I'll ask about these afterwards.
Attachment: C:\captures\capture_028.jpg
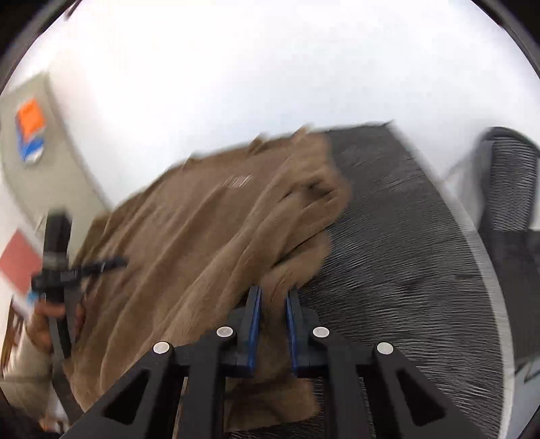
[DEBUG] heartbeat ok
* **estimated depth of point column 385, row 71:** 345 mm
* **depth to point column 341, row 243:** 193 mm
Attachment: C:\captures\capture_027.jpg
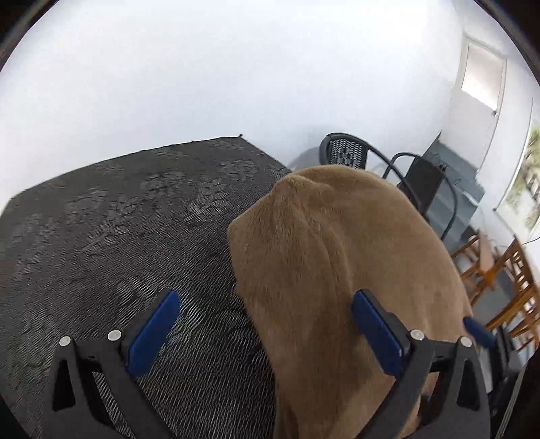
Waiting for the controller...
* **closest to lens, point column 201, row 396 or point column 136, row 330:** point column 136, row 330
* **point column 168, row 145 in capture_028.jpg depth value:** 651 mm
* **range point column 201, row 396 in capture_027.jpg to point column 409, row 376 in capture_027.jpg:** 160 mm
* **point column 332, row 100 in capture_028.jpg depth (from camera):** 450 mm
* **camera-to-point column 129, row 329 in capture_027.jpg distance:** 68 mm
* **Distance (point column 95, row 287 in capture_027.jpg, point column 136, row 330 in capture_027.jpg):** 172 mm
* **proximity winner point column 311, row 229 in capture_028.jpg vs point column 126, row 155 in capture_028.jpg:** point column 311, row 229 in capture_028.jpg
